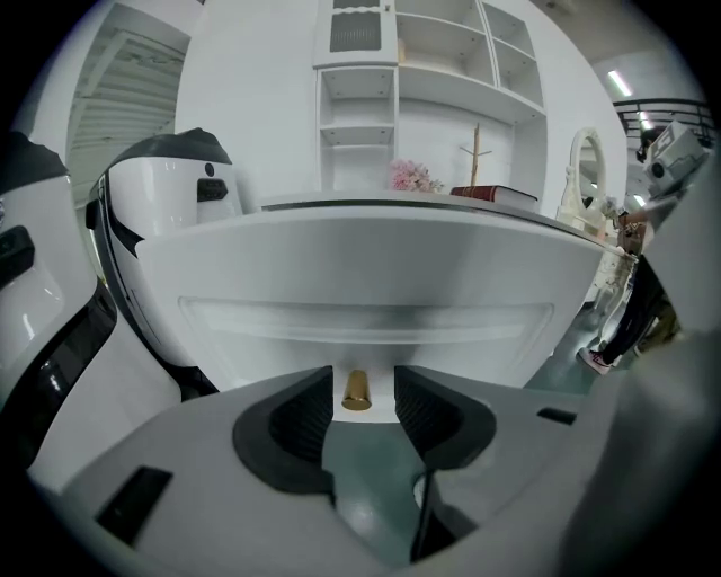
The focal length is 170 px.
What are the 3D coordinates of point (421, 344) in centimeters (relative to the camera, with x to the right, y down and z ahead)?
(3.8, 3.8, 10.4)

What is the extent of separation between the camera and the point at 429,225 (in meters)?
0.076

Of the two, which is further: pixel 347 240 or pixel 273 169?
pixel 273 169

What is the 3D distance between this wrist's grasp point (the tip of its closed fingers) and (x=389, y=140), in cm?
81.4

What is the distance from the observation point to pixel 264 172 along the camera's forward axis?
2.409 ft

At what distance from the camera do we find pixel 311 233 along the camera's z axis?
0.253 ft

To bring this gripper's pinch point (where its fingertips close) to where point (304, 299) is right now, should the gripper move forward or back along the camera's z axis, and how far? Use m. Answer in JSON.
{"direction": "back", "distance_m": 0.018}

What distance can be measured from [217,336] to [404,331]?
0.139m

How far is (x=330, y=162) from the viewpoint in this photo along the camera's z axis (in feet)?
2.106

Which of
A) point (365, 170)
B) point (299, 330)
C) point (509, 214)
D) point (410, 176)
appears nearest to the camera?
point (299, 330)

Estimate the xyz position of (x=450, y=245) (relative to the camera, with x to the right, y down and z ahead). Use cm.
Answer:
(4.5, -2.1, 8.0)

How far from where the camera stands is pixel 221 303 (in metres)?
0.098

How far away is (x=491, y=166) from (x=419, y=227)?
1.071 metres

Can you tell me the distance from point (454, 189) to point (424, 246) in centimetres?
56.4

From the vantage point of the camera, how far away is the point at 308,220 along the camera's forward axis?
0.074 meters

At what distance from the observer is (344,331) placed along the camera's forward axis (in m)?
0.100

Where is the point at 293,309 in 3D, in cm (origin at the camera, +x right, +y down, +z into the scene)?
(-4.2, 1.4, 9.7)

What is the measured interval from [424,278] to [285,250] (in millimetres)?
73

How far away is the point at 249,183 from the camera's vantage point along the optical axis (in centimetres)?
75.5

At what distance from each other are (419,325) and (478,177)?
3.335 feet

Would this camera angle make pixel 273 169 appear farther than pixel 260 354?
Yes

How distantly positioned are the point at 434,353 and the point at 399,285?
58 mm

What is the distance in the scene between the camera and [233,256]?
8.1 centimetres

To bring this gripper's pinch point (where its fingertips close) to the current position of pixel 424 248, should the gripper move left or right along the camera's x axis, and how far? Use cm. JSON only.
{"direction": "right", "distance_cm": 2.2}

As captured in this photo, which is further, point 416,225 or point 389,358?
point 389,358

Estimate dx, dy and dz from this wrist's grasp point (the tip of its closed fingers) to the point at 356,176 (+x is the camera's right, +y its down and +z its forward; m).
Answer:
(-0.040, -0.582, 0.624)

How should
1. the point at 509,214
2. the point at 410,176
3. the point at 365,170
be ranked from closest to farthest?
the point at 509,214 → the point at 410,176 → the point at 365,170
